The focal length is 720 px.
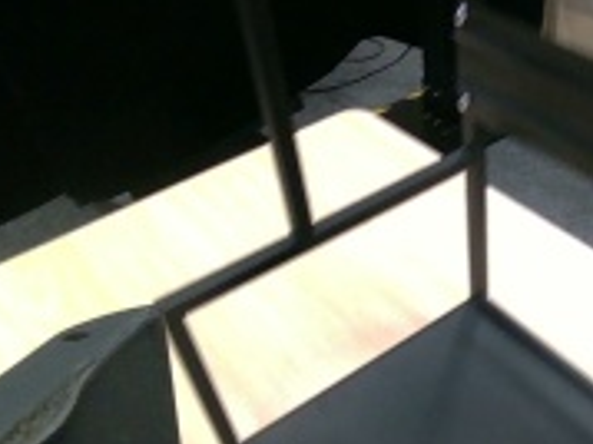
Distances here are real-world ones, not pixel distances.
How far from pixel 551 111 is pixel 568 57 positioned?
0.026 metres

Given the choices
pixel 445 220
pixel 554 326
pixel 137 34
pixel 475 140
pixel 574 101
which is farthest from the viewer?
pixel 137 34

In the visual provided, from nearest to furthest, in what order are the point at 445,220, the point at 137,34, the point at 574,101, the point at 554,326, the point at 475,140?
1. the point at 574,101
2. the point at 475,140
3. the point at 554,326
4. the point at 445,220
5. the point at 137,34

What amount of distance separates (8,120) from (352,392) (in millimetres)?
1224

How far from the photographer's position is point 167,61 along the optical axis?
5.127 feet

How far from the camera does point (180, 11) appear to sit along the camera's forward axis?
1.530 metres

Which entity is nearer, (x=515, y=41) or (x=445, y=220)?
(x=515, y=41)

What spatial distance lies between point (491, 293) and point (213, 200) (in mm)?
260

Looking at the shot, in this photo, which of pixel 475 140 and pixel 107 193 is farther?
pixel 107 193

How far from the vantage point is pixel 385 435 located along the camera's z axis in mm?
414

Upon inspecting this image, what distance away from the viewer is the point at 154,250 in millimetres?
597

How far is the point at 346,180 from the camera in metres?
0.631

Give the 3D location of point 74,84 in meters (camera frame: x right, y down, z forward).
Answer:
(-0.405, -0.256, 1.504)

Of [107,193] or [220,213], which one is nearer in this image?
[220,213]

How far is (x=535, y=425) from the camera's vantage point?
1.308 feet

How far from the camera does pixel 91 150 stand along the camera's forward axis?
1580 millimetres

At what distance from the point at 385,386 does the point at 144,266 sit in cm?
22.6

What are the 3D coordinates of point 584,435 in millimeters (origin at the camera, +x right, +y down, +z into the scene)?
(165, 123, 386)

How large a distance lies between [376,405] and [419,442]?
0.038m

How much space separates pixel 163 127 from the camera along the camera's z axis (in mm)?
1625

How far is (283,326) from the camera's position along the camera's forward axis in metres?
0.508

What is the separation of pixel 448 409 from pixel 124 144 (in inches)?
50.83

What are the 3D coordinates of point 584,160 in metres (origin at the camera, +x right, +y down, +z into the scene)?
(0.115, -0.026, 0.277)
